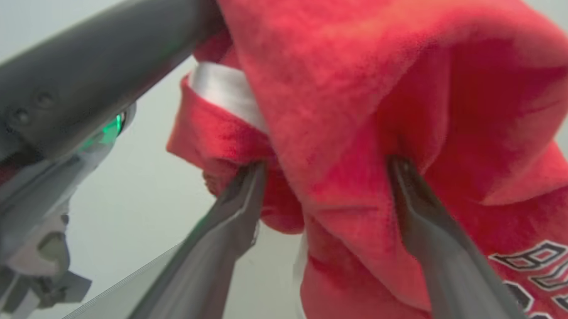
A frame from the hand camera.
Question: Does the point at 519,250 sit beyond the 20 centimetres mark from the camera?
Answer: no

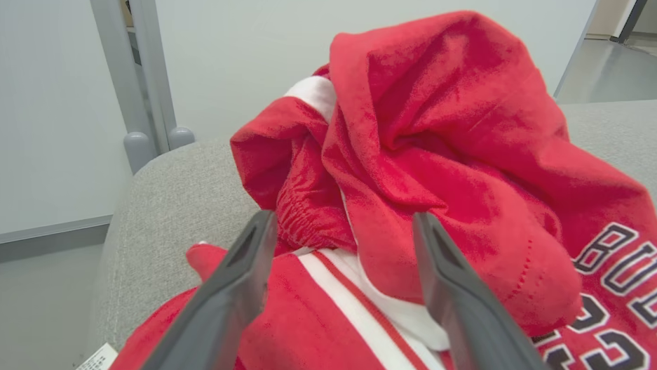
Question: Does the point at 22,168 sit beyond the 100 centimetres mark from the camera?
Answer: no

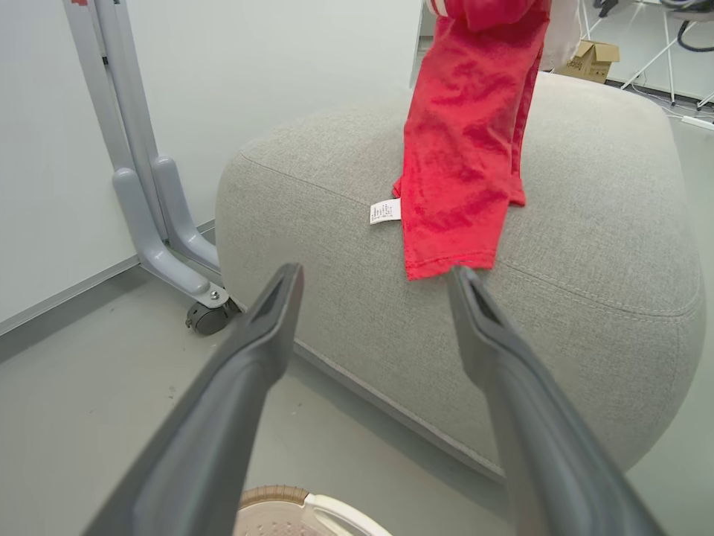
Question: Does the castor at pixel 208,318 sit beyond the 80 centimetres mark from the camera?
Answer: no

